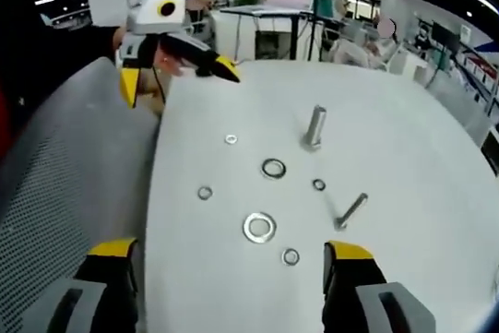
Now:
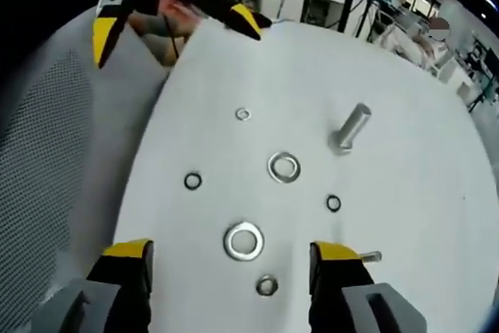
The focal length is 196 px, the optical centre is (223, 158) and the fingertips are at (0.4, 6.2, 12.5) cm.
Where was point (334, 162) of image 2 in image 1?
[310, 157]
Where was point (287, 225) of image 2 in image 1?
[289, 209]
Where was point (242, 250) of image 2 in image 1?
[259, 233]
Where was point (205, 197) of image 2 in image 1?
[217, 203]
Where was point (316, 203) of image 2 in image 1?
[305, 187]
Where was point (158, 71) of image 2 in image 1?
[152, 117]
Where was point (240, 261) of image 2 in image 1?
[259, 242]
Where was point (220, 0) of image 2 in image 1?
[207, 54]
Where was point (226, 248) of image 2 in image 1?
[245, 234]
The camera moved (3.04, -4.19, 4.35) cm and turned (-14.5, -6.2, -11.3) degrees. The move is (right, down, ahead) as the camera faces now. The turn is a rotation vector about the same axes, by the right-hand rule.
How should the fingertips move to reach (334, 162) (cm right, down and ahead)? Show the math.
Match in image 1: (310, 157)
Lens distortion: significant, but it mostly cancels in the depth
Corrected for the turn = (310, 157) rotated by (14.5, 6.2, 11.3) degrees = (343, 126)
Disparity in y = 126 - 162 = -36 px
Pixels from centre = 126 - 158 = -32 px
Depth = (focal length × move down - pixels from centre × move ahead) / disparity = (196 × (-4.19) - (-32) × 4.35) / (-36) = (-821.24 - (-139.2)) / (-36) = -682.04 / (-36) = 18.9 cm
Right of the camera ≈ 12.1 cm
Down from the camera ≈ 0.5 cm
From the fingertips = (right, down, depth) - fingertips = (12.1, 0.5, 18.9) - (0.4, 6.2, 12.5) = (11.7, -5.7, 6.4) cm
Between the fingers? no
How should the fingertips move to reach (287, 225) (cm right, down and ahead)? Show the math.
Match in image 1: (289, 209)
Lens distortion: small
Corrected for the turn = (289, 209) rotated by (14.5, 6.2, 11.3) degrees = (304, 173)
Disparity in y = 173 - 225 = -52 px
Pixels from centre = 173 - 158 = 15 px
Depth = (focal length × move down - pixels from centre × move ahead) / disparity = (196 × (-4.19) - 15 × 4.35) / (-52) = (-821.24 - 65.25) / (-52) = -886.49 / (-52) = 17.0 cm
Right of the camera ≈ 6.0 cm
Down from the camera ≈ 6.3 cm
From the fingertips = (right, down, depth) - fingertips = (6.0, 6.3, 17.0) - (0.4, 6.2, 12.5) = (5.6, 0.1, 4.5) cm
Between the fingers? no
